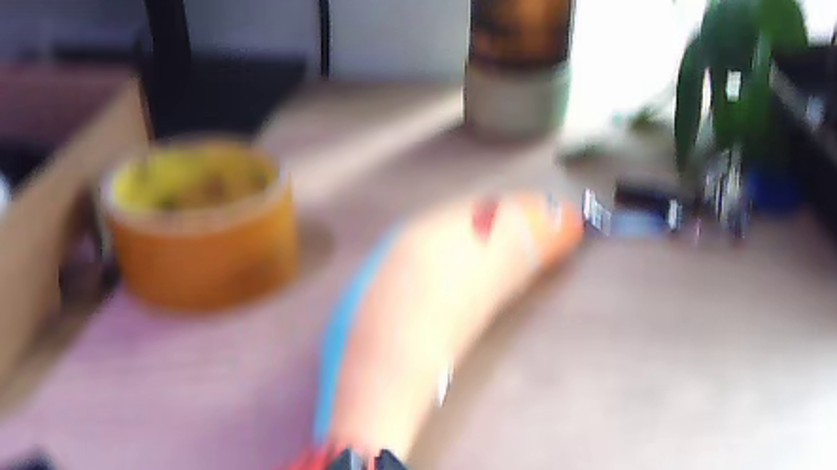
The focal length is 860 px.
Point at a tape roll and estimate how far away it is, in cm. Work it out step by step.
Position in the image: (240, 255)
Edge pixels: (114, 244), (291, 205)
Apparent span = sqrt((291 - 114)^2 + (244 - 205)^2) = 181 px
True span: about 8.0 cm
Distance from the camera = focal length * true span / apparent span = 860 * 8.0 / 181 = 38.0 cm
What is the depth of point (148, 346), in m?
0.377
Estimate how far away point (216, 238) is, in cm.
36.9
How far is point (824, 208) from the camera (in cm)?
43.3
